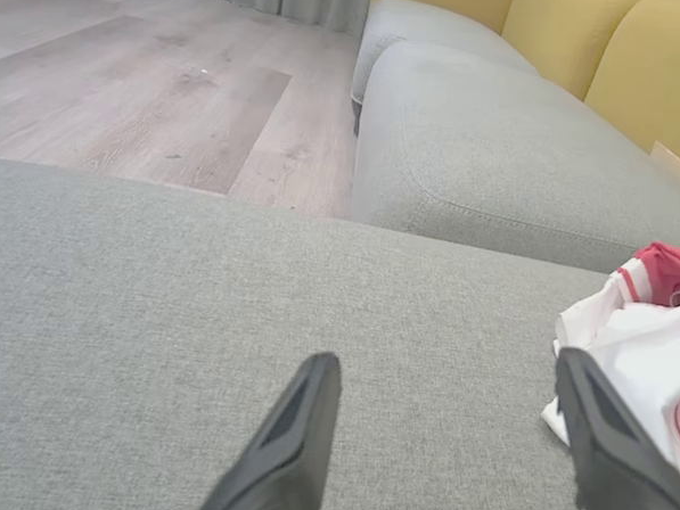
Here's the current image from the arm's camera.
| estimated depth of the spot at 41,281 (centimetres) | 30 |
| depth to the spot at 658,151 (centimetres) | 111 |
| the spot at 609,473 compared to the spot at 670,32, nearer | spot at 609,473 |
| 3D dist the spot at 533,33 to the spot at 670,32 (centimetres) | 101 |
